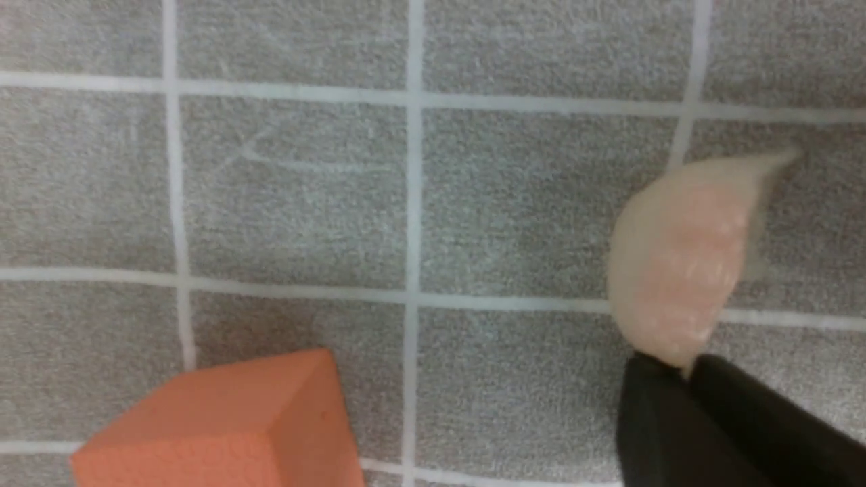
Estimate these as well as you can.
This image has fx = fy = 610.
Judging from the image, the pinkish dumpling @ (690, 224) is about 1.5 inches long.
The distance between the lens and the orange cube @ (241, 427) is 3.8 inches.
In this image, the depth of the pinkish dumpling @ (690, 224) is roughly 4.2 inches.
